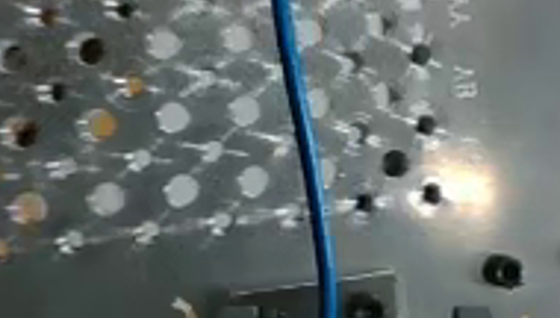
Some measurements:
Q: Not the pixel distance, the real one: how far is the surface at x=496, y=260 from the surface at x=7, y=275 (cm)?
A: Around 13.6 centimetres, point to point.
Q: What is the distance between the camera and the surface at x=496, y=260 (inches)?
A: The depth is 10.0 inches.
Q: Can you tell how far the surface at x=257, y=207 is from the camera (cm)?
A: Looks like 24.8 centimetres.
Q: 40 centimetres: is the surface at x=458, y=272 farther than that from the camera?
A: no
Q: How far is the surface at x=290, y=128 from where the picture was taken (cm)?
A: It's about 24.9 centimetres away.
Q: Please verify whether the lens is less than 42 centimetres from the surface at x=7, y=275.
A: yes
